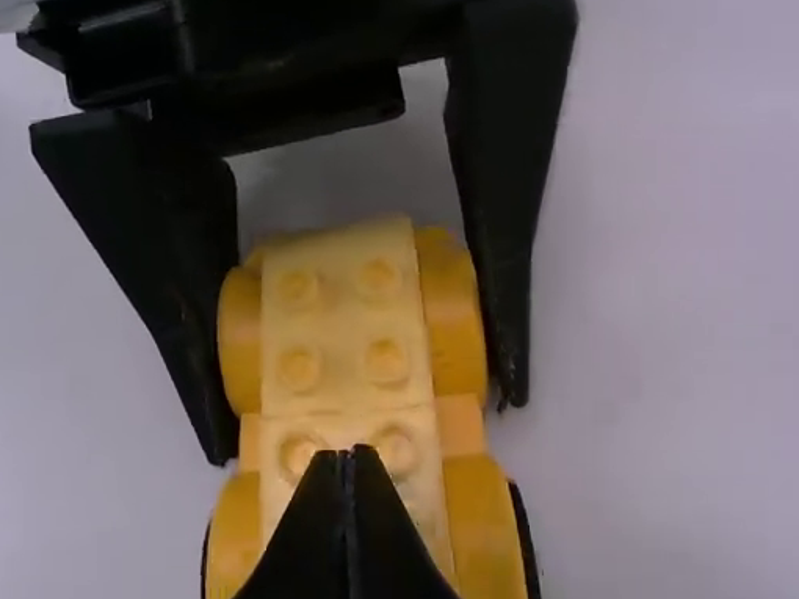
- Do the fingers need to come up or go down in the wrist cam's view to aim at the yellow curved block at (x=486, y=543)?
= down
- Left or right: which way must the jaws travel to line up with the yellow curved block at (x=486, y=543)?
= right
